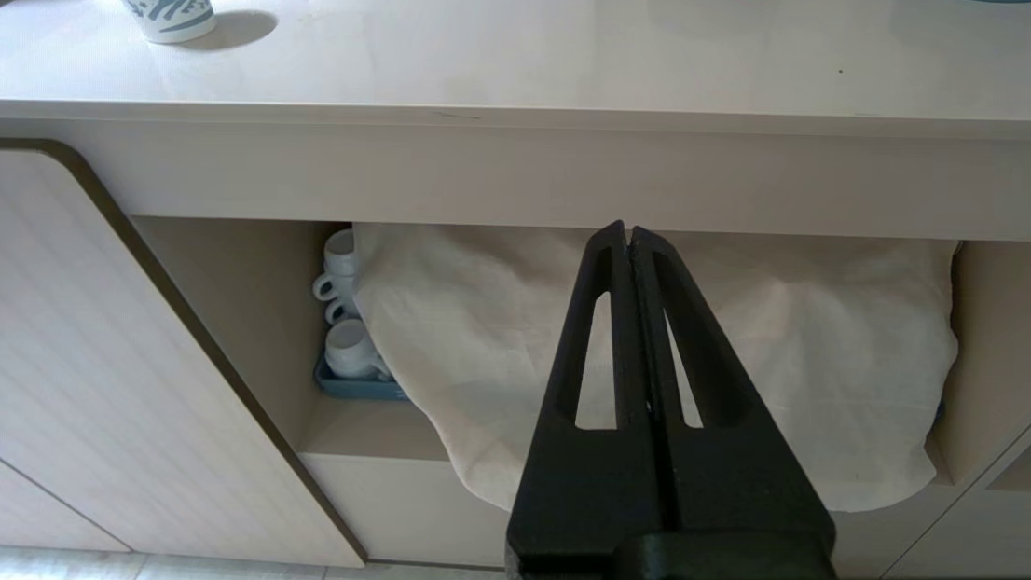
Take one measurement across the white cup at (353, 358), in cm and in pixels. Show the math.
Physical span: about 7.7 cm
Edges: (335, 325), (364, 378)
Apparent span = sqrt((364 - 335)^2 + (378 - 325)^2) = 60 px
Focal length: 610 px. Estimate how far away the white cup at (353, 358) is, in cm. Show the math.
Depth = focal length * physical span / apparent span = 610 * 7.7 / 60 = 78.3 cm
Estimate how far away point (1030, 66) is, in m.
0.413
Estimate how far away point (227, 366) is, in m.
0.623
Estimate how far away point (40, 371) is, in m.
0.636
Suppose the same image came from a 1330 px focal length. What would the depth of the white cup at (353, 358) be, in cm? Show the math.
Depth = focal length * physical span / apparent span = 1330 * 7.7 / 60 = 170.7 cm
